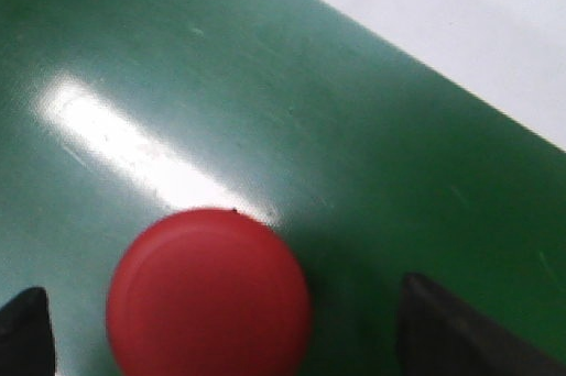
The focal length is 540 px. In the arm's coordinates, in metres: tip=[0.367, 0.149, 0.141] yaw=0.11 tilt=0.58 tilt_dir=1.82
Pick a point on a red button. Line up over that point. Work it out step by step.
Red button: at (208, 313)
Spot straight below the gripper: (229, 322)
Offset right in the image ≈ -0.004 m
Offset up in the image ≈ 0.002 m
Image right, in the arm's axes = (cos(yaw), sin(yaw)) = (cos(0.11), sin(0.11)) = (0.994, 0.110)
Image up, in the arm's axes = (-sin(yaw), cos(yaw)) = (-0.110, 0.994)
Move = offset right * image right + offset up * image up = -0.004 * (0.994, 0.110) + 0.002 * (-0.110, 0.994) = (-0.004, 0.002) m
Goal = tip + move = (0.367, 0.149) + (-0.004, 0.002) = (0.363, 0.151) m
Distance to move = sqrt((-0.004)^2 + 0.002^2) = 0.004 m
Already lined up (within 0.02 m)? 0.004 < 0.02, so yes
